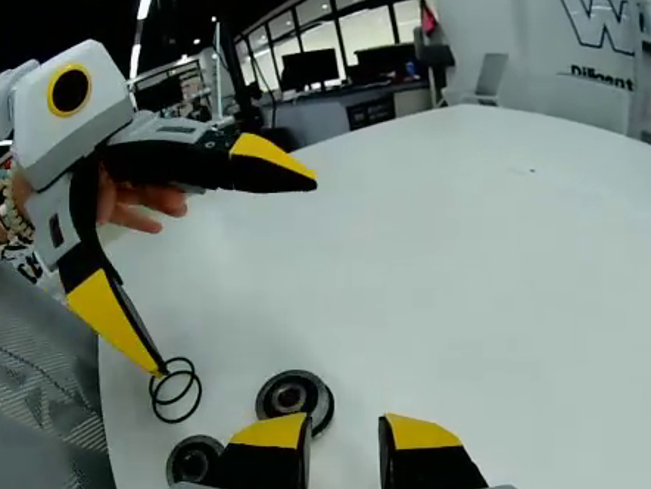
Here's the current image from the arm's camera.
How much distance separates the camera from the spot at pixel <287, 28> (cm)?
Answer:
349.3 centimetres
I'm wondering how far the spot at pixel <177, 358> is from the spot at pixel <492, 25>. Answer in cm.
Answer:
219.5 centimetres
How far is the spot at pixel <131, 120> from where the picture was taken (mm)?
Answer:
153 millimetres
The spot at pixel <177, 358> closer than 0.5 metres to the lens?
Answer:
yes
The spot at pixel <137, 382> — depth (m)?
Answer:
0.203 metres
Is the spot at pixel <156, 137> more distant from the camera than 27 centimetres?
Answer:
no
